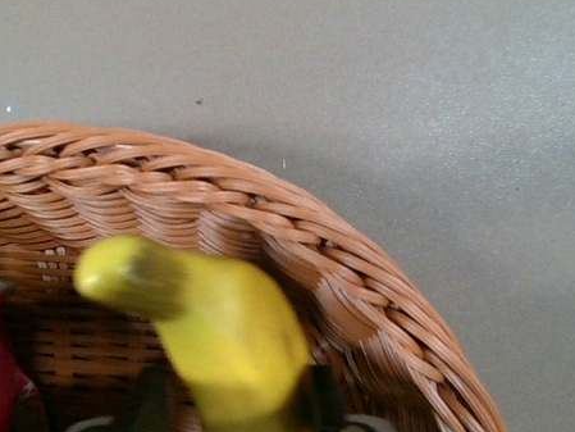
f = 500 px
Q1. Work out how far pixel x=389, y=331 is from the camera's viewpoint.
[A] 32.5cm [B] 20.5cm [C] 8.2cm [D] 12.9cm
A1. [D]

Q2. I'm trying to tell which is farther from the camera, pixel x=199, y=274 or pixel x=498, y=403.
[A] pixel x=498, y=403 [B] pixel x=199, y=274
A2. [A]

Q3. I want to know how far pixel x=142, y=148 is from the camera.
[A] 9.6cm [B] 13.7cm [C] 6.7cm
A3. [B]

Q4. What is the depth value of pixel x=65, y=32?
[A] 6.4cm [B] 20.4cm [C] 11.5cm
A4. [B]

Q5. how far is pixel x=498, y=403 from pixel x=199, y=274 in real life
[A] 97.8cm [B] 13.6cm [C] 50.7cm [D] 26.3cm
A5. [B]

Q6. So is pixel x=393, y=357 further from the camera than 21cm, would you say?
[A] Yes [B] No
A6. [B]

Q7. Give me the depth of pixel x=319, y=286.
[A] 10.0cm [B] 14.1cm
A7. [B]

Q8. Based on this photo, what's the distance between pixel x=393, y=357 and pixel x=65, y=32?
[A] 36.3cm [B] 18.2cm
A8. [B]

